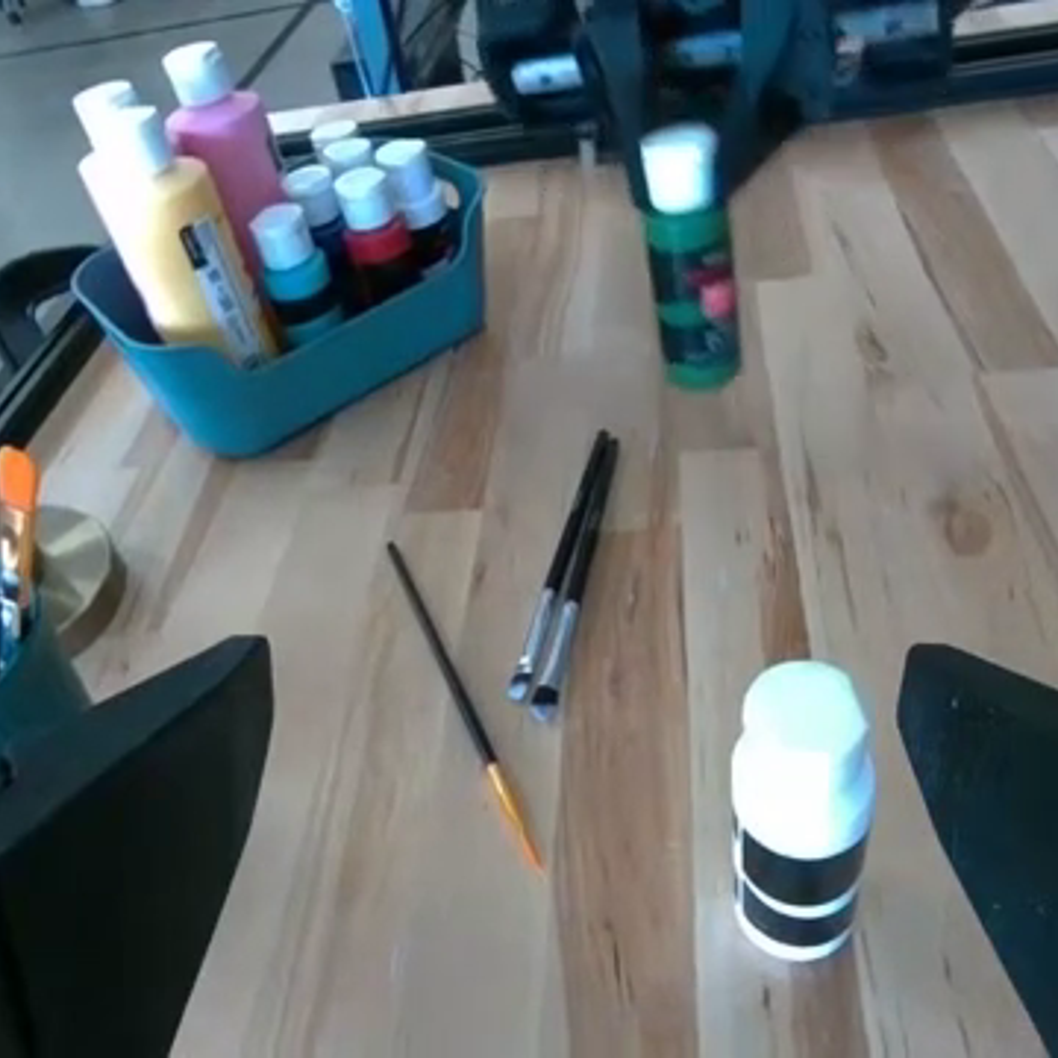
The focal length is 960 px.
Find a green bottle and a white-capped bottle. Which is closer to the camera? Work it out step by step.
Green bottle: pixel (686, 221), depth ≈ 35.0 cm
White-capped bottle: pixel (803, 777), depth ≈ 21.1 cm
Depths: 21.1 < 35.0
Answer: white-capped bottle
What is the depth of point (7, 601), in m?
0.258
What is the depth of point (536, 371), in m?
0.504
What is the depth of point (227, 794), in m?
0.094
